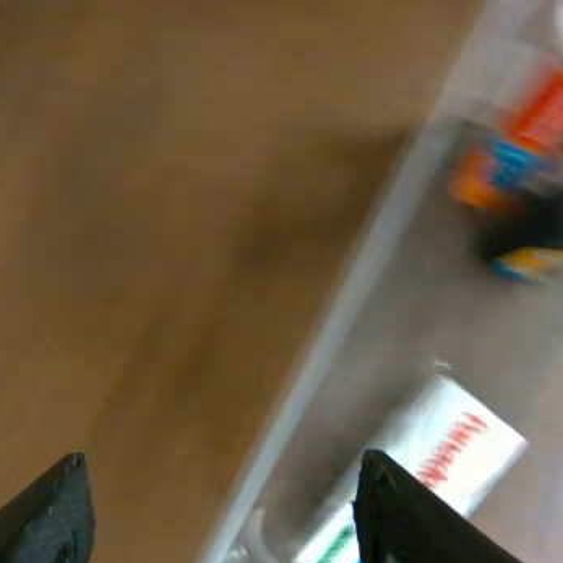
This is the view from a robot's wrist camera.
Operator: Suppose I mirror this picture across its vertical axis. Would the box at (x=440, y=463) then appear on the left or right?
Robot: left
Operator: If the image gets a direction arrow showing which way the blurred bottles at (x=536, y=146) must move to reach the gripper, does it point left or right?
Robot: left
